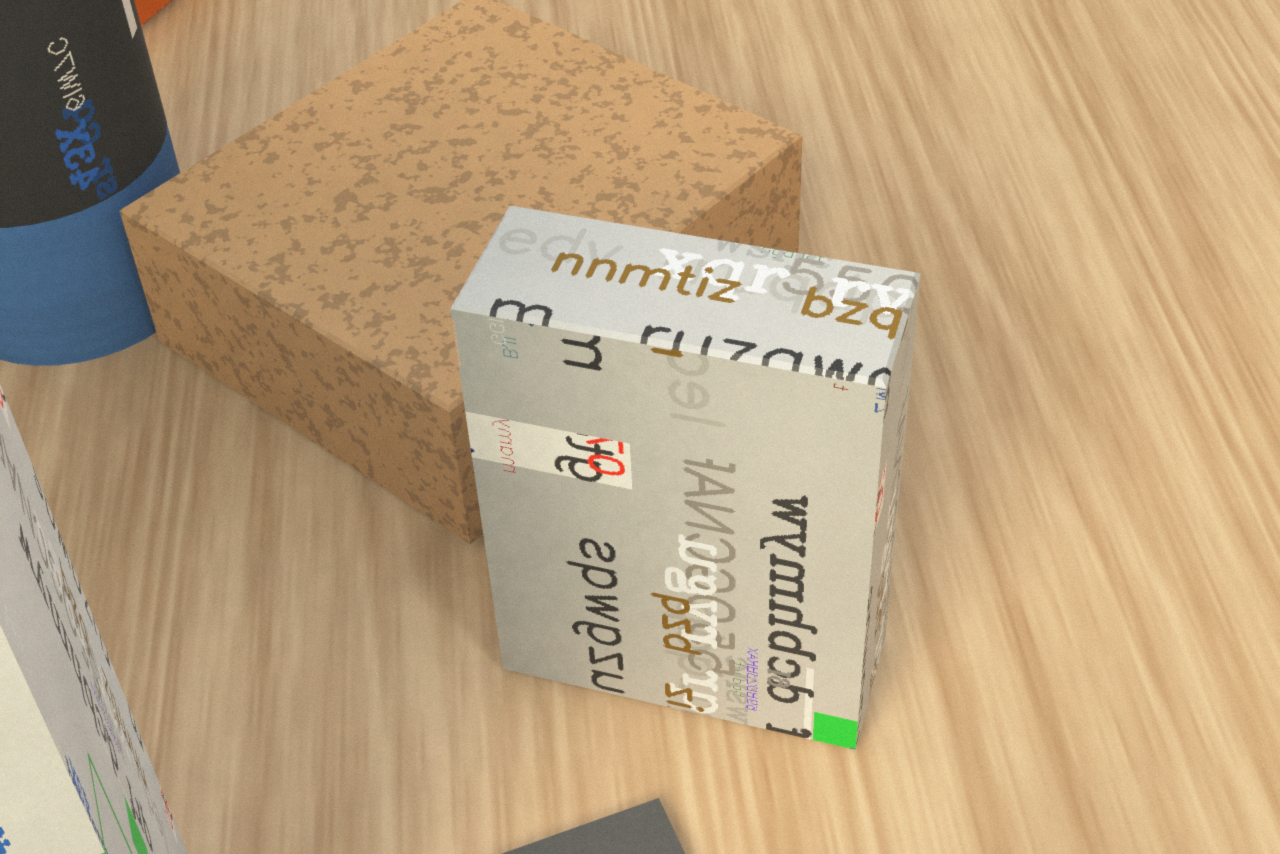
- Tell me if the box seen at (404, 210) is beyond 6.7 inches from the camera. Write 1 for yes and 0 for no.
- 1
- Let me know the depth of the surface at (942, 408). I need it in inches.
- 15.2 inches
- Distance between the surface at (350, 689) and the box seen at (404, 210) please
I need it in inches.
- 4.1 inches
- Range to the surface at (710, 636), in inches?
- 12.3 inches
